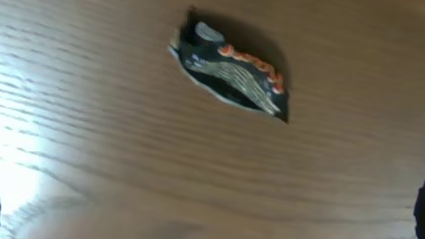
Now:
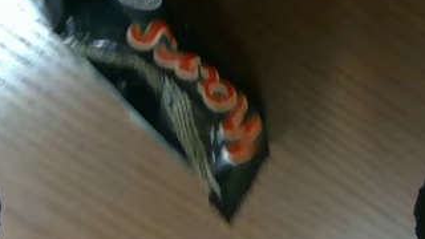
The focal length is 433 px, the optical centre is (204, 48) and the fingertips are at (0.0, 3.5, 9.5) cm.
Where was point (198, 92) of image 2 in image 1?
[254, 66]
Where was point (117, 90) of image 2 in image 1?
[209, 87]
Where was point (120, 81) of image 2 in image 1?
[214, 79]
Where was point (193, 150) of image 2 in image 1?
[258, 96]
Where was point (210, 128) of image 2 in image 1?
[263, 80]
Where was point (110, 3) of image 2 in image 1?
[206, 42]
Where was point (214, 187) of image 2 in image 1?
[275, 108]
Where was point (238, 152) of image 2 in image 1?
[278, 88]
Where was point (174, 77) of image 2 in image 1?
[241, 63]
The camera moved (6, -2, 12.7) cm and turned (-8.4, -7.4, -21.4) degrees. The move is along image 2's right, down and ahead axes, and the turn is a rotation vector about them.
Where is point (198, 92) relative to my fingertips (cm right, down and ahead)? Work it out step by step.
Same point in image 1: (254, 66)
Lens distortion: small
Corrected for the turn = (254, 66) rotated by (8.4, 7.4, 21.4) degrees = (312, 31)
Parallax in x = 312 - 198 = 114 px
Pixels from centre = 312 - 204 = 108 px
Depth = (focal length * move right - pixels from centre * move ahead) / parallax = (433 * 6 - 108 * 12.7) / 114 = (2598 - 1371.6) / 114 = 1226.4 / 114 = 10.8 cm
Right of the camera = (x - centre x) * depth / focal length = (198 - 204) * 10.8 / 433 = -0.1 cm
Down from the camera = (y - centre y) * depth / focal length = (92 - 48) * 10.8 / 433 = 1.1 cm
Offset = (right, down, depth) - fingertips = (-0.1, 1.1, 10.8) - (0.0, 3.5, 9.5) = (-0.1, -2.4, 1.3) cm
Between the fingers? no
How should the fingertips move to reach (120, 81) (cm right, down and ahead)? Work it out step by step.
Same point in image 1: (214, 79)
Lens distortion: small
Corrected for the turn = (214, 79) rotated by (8.4, 7.4, 21.4) degrees = (269, 29)
Parallax in x = 269 - 120 = 149 px
Pixels from centre = 269 - 204 = 65 px
Depth = (focal length * move right - pixels from centre * move ahead) / parallax = (433 * 6 - 65 * 12.7) / 149 = (2598 - 825.5) / 149 = 1772.5 / 149 = 11.9 cm
Right of the camera = (x - centre x) * depth / focal length = (120 - 204) * 11.9 / 433 = -2.3 cm
Down from the camera = (y - centre y) * depth / focal length = (81 - 48) * 11.9 / 433 = 0.9 cm
Offset = (right, down, depth) - fingertips = (-2.3, 0.9, 11.9) - (0.0, 3.5, 9.5) = (-2.3, -2.6, 2.4) cm
Between the fingers? no
